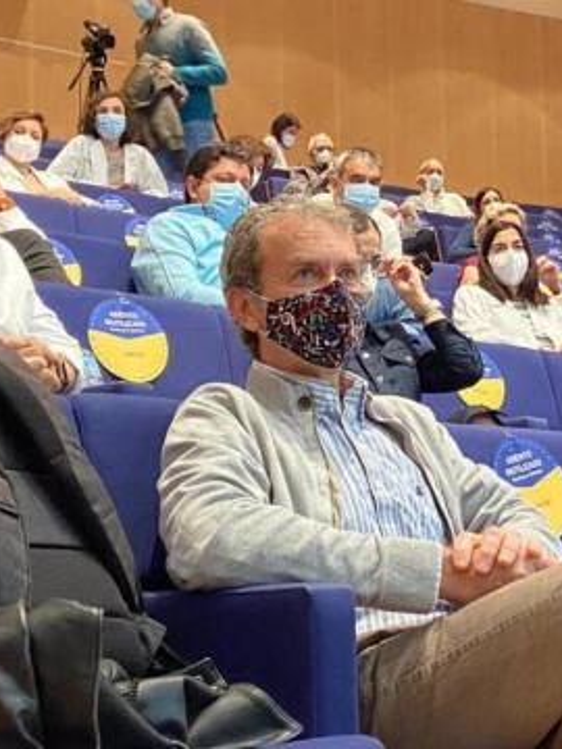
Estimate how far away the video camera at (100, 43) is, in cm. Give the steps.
Endpoints: (98, 22), (98, 66)
Real size ≈ 22.5 cm
Size in the image = 66 - 22 = 44 px
Focal length ≈ 1370 px
Distance = focal length × real size / size in the image = 1370 × 22.5 / 44 = 700.6 cm
